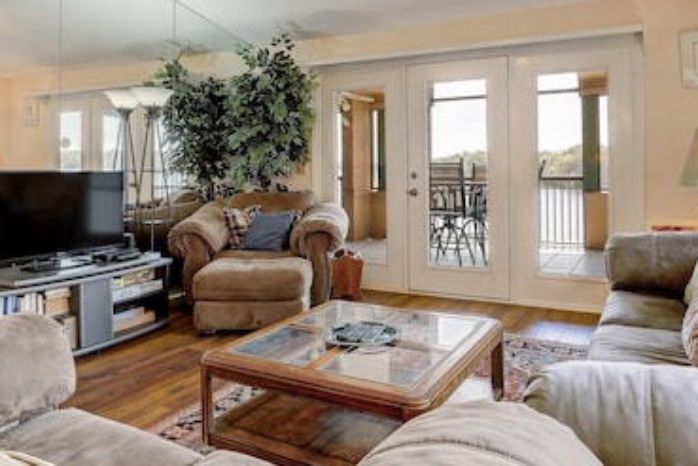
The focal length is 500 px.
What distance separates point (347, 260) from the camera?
148 inches

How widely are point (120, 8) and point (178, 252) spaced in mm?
1799

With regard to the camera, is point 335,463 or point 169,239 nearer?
point 335,463

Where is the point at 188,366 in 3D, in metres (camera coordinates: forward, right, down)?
(2.98, -0.87, 0.71)

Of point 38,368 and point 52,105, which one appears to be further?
point 52,105

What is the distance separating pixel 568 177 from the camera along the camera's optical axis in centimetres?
378

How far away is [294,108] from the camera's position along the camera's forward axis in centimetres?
450

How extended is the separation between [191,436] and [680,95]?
357cm

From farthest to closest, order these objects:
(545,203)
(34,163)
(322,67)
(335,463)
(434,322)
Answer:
(322,67) > (545,203) > (34,163) > (434,322) > (335,463)

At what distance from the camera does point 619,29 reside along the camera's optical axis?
3.29m

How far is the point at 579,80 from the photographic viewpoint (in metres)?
3.62

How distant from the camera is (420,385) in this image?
1.67 m

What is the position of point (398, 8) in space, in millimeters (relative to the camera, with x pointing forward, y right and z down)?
(3757, 395, -1767)

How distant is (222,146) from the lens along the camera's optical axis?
463 cm

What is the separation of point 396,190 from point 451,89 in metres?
1.01

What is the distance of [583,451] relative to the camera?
0.68 m

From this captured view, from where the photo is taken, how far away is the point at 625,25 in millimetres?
3277

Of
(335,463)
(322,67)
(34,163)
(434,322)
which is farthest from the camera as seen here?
(322,67)

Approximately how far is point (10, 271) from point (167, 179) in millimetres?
1480

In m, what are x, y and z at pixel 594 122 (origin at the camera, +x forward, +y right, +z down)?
(3.62, 1.88, -0.85)

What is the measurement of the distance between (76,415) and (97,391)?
1329mm

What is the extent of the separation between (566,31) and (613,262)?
6.22 feet
